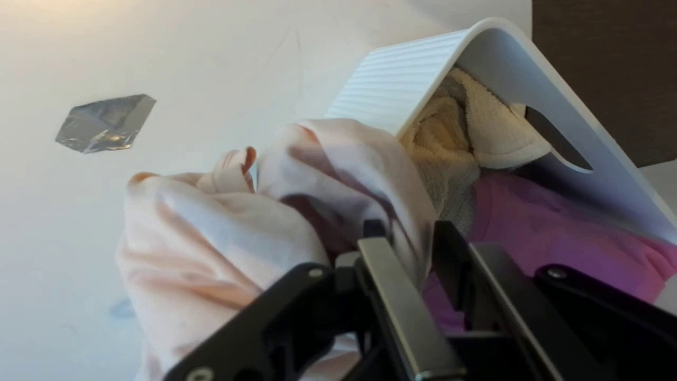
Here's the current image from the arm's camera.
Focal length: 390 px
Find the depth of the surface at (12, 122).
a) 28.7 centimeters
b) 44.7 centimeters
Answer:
a
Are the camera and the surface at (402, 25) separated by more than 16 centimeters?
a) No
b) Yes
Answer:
b
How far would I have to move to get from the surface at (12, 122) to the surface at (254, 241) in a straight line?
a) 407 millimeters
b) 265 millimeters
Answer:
b
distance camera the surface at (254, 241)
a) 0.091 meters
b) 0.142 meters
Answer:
b
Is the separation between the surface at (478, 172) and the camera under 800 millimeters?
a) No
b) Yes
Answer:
b
